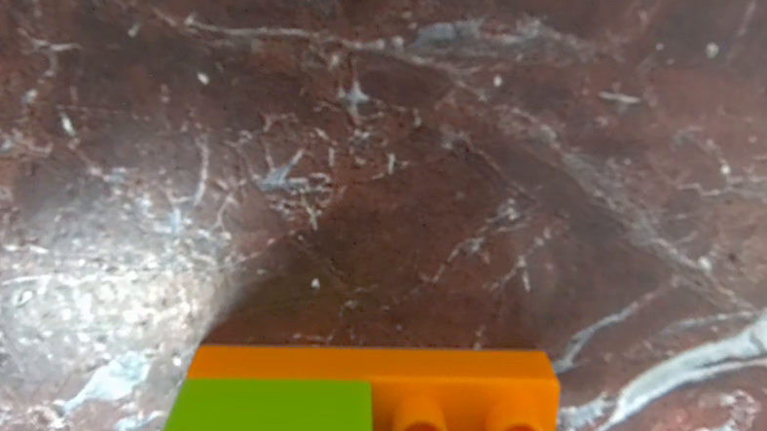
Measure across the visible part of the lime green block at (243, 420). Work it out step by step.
Actual size ~ 3.2 cm
Edge pixels: (168, 420), (372, 422)
Size in pixels = sqrt((372 - 168)**2 + (422 - 420)**2) = 204 px
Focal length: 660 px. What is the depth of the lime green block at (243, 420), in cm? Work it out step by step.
Depth = focal length * actual size / size in pixels = 660 * 3.2 / 204 = 10.4 cm
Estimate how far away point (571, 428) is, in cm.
12.5
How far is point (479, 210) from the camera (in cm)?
11.3
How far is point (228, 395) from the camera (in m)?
0.107
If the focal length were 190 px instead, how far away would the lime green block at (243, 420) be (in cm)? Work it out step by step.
Depth = focal length * actual size / size in pixels = 190 * 3.2 / 204 = 3.0 cm
